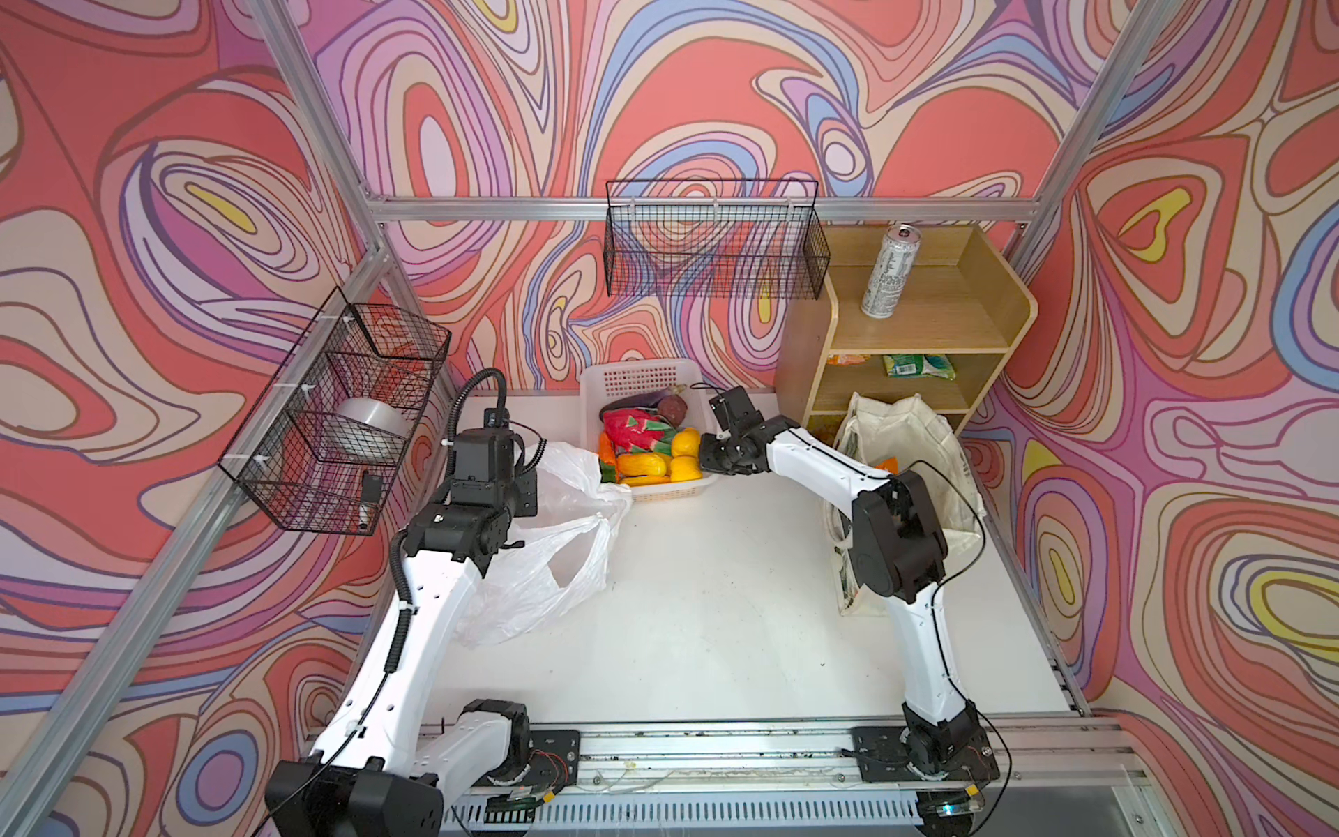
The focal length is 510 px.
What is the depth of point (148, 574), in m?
0.534
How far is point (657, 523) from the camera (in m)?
1.008
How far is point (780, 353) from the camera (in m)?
1.205
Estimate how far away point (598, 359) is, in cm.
120.9
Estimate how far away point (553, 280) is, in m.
1.061
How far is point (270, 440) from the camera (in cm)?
65.7
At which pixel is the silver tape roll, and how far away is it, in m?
(378, 413), 0.749 m
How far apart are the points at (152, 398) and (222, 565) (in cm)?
21.8
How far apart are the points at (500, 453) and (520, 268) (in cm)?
59.5
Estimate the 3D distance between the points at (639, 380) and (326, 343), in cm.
60.7
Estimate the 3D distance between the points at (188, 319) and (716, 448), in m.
0.730
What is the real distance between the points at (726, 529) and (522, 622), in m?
0.432
